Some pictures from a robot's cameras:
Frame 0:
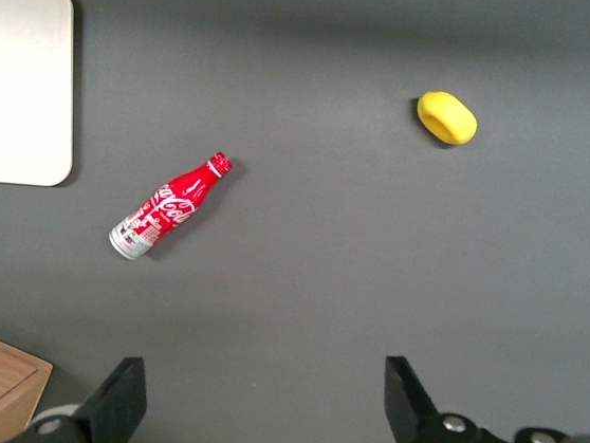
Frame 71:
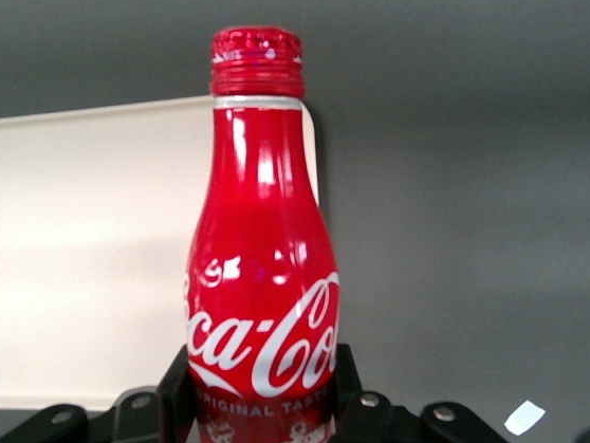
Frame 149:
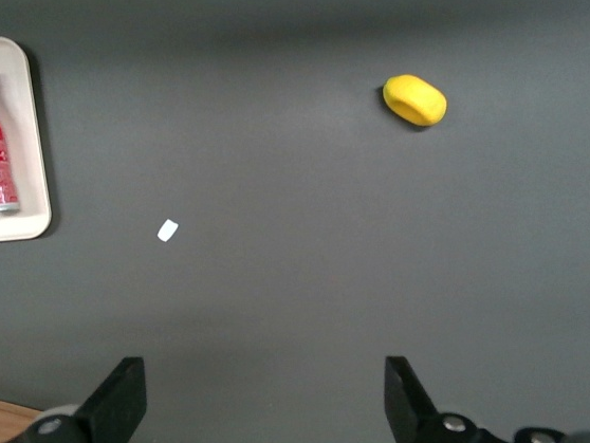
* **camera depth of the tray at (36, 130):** 0.547m.
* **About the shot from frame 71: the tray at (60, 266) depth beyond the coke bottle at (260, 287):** 0.262m.
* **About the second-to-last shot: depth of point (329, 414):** 0.130m.
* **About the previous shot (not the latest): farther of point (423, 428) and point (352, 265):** Point (352, 265).
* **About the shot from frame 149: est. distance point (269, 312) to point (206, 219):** 0.159m.
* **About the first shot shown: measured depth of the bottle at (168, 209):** 0.524m.
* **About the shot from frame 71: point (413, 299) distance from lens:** 0.333m.
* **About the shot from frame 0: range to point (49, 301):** 0.580m.
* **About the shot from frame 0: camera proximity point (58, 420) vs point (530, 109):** Point (58, 420).
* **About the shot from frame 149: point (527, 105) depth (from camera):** 0.577m.
